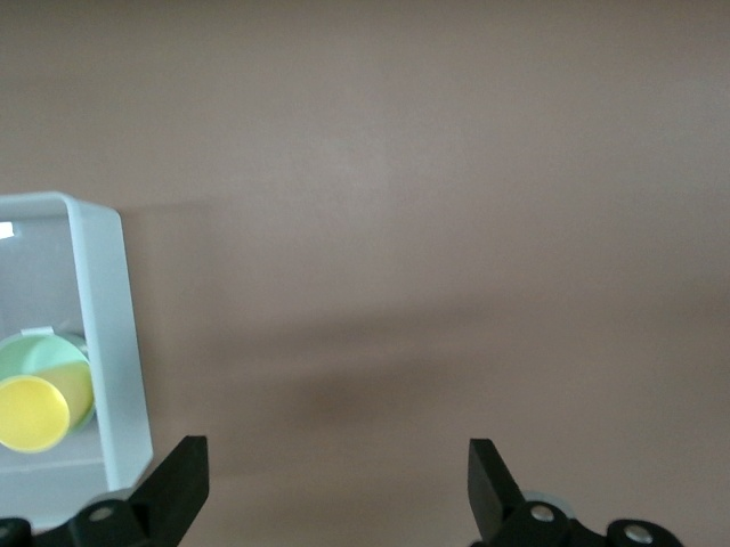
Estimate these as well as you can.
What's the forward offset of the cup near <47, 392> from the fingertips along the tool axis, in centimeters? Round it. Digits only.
27
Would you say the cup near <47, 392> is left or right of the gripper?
left
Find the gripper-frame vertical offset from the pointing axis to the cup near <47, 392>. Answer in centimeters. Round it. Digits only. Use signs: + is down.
8
